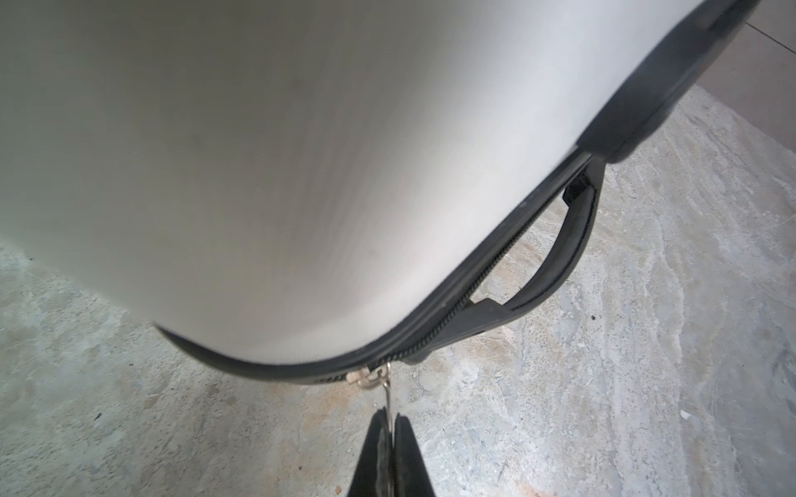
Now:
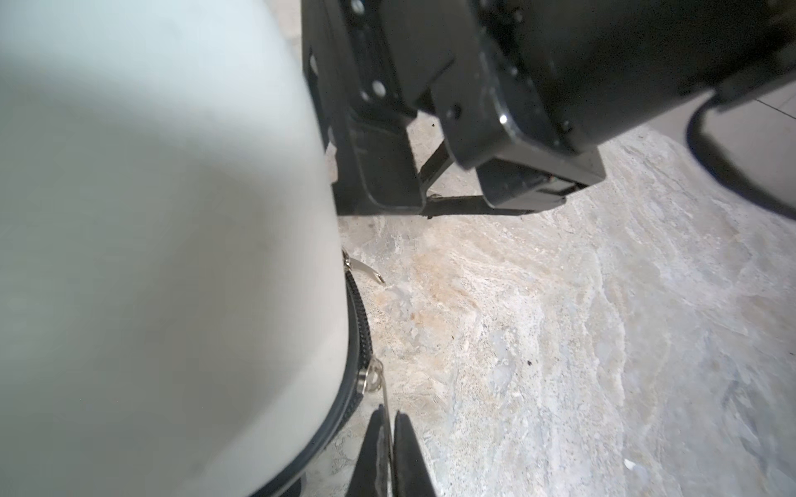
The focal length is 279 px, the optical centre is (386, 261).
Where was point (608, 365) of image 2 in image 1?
[667, 326]
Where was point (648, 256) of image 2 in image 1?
[708, 227]
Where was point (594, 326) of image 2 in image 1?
[655, 289]
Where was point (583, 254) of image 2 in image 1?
[645, 219]
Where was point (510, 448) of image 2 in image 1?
[576, 392]
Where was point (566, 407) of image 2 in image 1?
[628, 360]
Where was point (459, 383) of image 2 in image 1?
[527, 330]
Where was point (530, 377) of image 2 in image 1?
[593, 331]
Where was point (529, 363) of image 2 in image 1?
[593, 318]
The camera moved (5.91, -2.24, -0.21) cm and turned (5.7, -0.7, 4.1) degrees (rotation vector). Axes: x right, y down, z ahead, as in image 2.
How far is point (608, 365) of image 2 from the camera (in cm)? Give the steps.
Match in image 1: (667, 326)
Lens distortion: small
Corrected for the turn = (667, 326) rotated by (-5.7, 0.7, -4.1) degrees = (686, 336)
Disparity in x = 686 - 608 = 78 px
Pixels from centre = 686 - 386 = 300 px
Depth = (focal length * move right - pixels from centre * move ahead) / disparity = (279 * 5.91 - 300 * (-0.21)) / 78 = (1648.89 - (-63)) / 78 = 1711.89 / 78 = 21.9 cm
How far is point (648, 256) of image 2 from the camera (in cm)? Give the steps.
Match in image 1: (708, 227)
Lens distortion: small
Corrected for the turn = (708, 227) rotated by (-5.7, 0.7, -4.1) degrees = (710, 232)
Disparity in x = 710 - 648 = 62 px
Pixels from centre = 710 - 386 = 324 px
Depth = (focal length * move right - pixels from centre * move ahead) / disparity = (279 * 5.91 - 324 * (-0.21)) / 62 = (1648.89 - (-68.04)) / 62 = 1716.93 / 62 = 27.7 cm
